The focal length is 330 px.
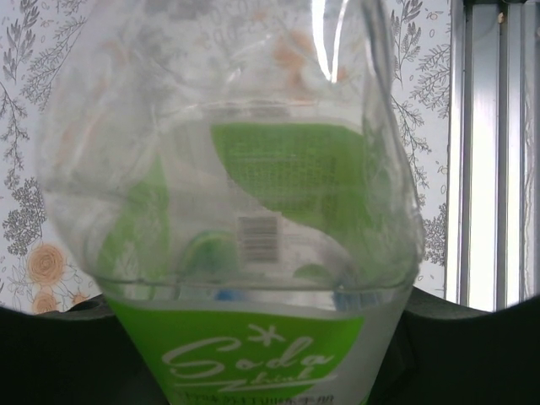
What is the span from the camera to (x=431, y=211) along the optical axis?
290mm

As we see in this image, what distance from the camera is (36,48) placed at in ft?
1.181

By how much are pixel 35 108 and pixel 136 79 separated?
112 mm

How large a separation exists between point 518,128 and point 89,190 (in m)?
0.414

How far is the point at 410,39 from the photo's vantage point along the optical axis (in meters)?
0.309

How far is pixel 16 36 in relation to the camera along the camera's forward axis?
0.365 metres

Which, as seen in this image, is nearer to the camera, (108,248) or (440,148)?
(440,148)

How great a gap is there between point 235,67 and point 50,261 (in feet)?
0.897

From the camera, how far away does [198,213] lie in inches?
13.17

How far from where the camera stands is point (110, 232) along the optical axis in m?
0.337

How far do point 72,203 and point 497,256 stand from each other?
0.405 metres

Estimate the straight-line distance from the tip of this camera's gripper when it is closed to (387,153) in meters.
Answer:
0.205

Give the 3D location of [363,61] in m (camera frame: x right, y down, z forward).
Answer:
(0.095, -0.139, 0.322)

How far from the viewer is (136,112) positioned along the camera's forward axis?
1.152ft

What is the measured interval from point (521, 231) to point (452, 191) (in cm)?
6.4

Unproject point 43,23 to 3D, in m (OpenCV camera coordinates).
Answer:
(-0.247, -0.199, 0.362)

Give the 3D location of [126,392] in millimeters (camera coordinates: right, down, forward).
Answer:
(-23, 31, 53)

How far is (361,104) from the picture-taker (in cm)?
32.0

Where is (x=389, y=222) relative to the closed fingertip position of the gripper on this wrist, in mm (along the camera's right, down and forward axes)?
(113, -1, 158)

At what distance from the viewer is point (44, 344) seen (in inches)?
1.32

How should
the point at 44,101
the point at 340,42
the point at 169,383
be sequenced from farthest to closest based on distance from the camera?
the point at 44,101 > the point at 340,42 > the point at 169,383

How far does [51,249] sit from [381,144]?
1.127ft

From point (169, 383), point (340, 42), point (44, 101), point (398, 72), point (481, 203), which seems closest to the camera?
point (169, 383)

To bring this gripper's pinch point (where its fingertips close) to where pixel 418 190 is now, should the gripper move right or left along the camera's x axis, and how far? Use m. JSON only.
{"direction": "right", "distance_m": 0.134}

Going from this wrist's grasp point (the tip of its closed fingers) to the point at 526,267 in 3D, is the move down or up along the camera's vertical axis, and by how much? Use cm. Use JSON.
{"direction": "down", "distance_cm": 3.6}

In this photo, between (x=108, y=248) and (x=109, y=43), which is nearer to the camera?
(x=108, y=248)
